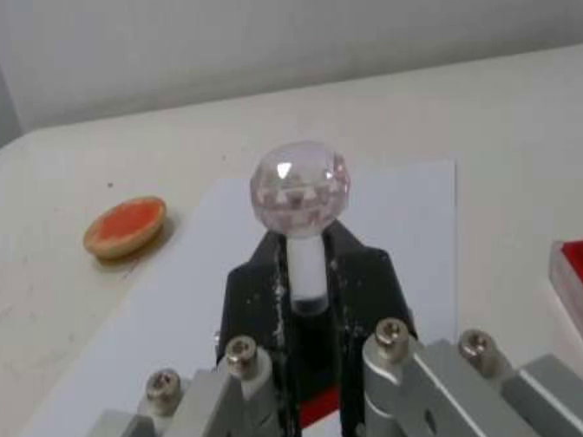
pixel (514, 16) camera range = 42 centimetres.
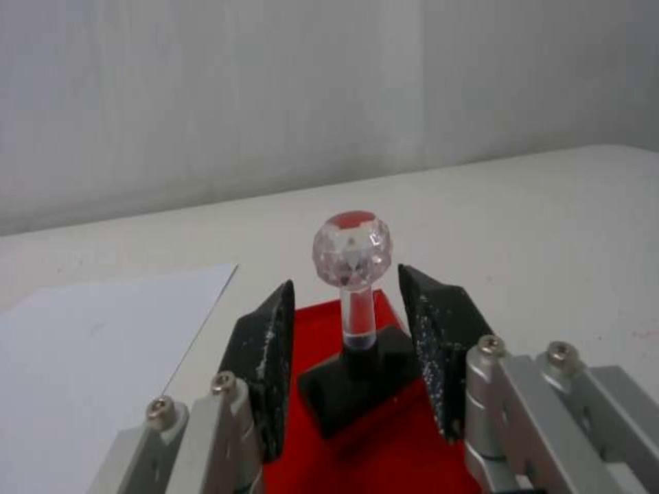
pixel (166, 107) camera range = 45 centimetres.
